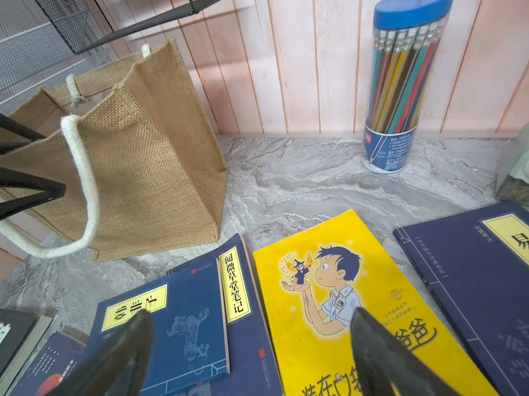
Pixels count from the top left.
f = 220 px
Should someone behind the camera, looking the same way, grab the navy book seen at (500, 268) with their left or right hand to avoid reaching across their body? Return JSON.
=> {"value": "right"}
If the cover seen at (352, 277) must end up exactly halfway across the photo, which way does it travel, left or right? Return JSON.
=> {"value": "left"}
